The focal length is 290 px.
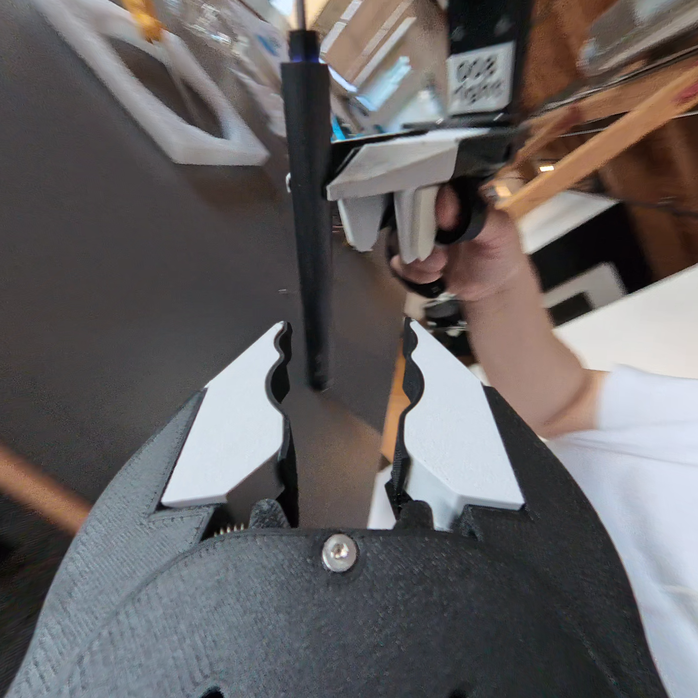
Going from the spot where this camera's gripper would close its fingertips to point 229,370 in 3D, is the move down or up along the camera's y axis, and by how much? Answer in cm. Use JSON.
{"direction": "down", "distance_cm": 2.2}

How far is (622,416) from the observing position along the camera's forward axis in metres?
0.282

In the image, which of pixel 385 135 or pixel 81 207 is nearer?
pixel 81 207

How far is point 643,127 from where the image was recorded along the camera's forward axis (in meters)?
2.126

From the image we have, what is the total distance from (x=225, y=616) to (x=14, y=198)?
166 mm

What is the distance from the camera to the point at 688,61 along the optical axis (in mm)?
2138

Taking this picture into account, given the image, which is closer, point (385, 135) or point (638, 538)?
point (385, 135)

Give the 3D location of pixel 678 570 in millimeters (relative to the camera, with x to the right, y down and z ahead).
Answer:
(217, 146, 192)

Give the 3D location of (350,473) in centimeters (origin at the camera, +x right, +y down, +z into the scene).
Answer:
(0.1, 7.9, 18.5)

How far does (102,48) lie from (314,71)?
0.184 metres

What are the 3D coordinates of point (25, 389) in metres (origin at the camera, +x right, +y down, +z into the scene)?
(-0.102, 0.013, 0.092)

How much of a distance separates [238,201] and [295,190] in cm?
14.4

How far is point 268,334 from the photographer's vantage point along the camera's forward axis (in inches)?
4.67

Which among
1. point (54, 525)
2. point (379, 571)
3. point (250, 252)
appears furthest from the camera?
point (250, 252)

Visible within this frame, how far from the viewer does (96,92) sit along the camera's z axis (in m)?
0.173

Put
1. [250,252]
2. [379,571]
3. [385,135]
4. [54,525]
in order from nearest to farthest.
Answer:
[379,571], [54,525], [385,135], [250,252]

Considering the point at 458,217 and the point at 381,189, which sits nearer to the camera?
the point at 381,189

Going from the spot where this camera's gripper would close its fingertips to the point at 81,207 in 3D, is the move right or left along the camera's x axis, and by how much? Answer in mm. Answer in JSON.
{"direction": "left", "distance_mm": 121}

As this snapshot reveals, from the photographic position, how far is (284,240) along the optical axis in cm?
25.7

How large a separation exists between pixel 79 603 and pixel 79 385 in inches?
3.15

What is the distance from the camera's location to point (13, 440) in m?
0.085

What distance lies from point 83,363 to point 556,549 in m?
0.148

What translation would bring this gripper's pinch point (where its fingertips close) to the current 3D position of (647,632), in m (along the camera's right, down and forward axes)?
(0.188, 0.193, 0.032)

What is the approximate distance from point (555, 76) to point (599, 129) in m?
1.588

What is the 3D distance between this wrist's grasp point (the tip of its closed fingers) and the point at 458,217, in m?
0.084

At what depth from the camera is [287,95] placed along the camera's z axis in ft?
0.312

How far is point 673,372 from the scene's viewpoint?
2.039 metres
